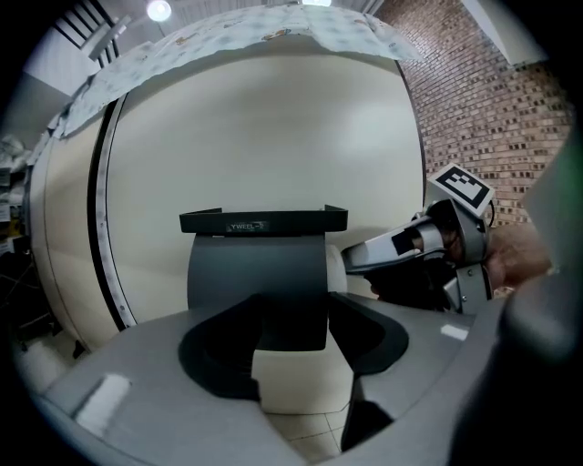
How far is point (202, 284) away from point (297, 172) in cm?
19.8

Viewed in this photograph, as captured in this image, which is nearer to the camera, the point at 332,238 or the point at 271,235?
the point at 271,235

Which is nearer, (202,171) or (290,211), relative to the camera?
(290,211)

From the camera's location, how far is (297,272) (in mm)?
101

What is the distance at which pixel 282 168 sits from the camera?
212mm

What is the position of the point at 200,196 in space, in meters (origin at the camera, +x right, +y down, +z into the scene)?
(-0.166, -0.063, 0.219)

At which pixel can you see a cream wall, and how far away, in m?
[272, 119], 0.199 m

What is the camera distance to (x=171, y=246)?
0.24 m

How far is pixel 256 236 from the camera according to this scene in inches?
4.82

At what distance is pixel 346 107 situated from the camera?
0.634 feet

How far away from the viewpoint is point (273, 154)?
208mm

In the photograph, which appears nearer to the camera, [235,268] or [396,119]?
[235,268]

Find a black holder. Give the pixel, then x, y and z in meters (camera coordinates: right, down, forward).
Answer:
[259, 265], at (-0.026, 0.027, 0.103)

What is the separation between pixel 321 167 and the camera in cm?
21.1

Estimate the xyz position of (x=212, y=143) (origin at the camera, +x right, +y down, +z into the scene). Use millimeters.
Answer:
(-145, -160, 205)

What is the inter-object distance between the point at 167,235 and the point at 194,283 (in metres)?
0.23

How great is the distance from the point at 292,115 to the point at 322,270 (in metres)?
0.25

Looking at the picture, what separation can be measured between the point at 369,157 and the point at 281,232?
21.4 cm

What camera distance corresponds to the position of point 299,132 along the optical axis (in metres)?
0.20
